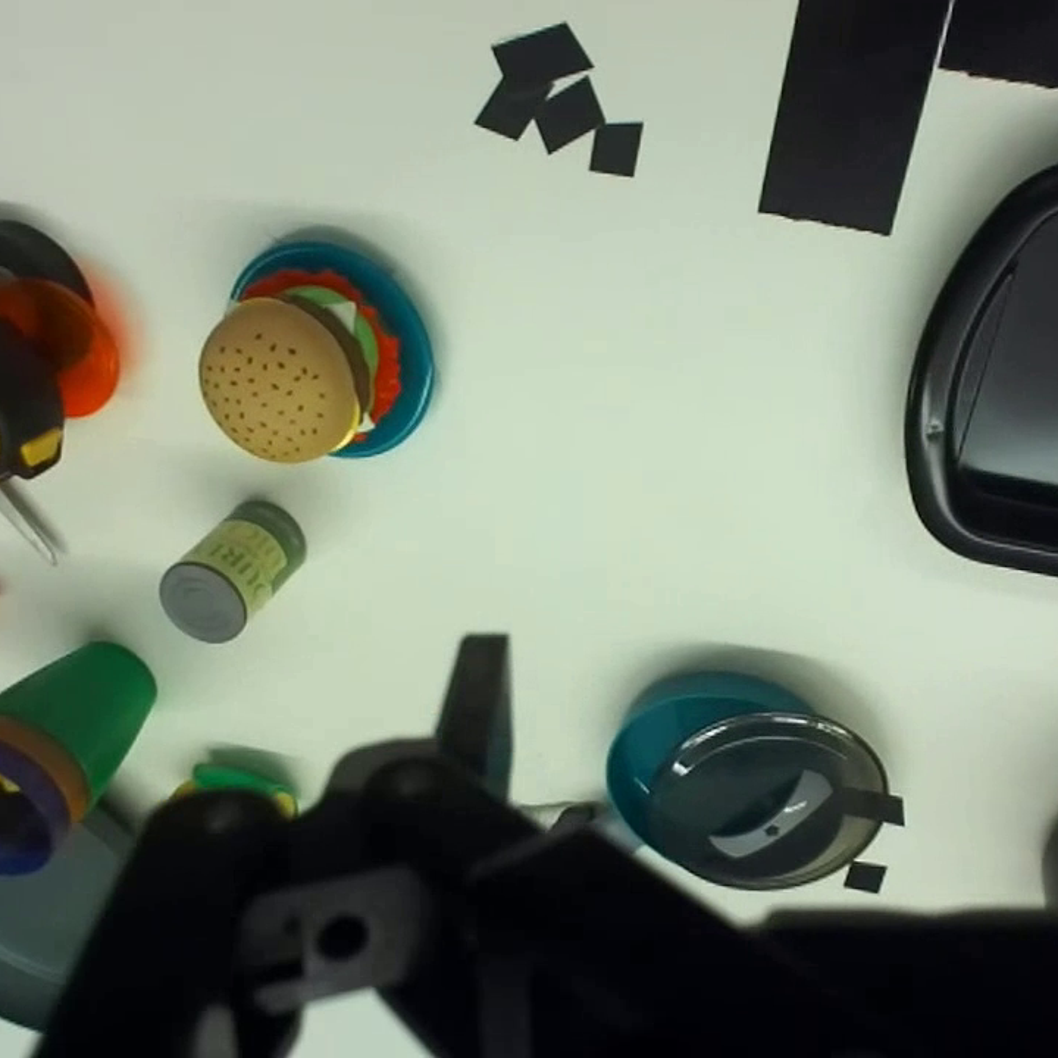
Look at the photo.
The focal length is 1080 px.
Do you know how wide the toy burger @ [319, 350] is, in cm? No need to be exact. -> Around 9 cm, I'd say.
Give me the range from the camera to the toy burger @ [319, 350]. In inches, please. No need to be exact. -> The depth is 17 in.
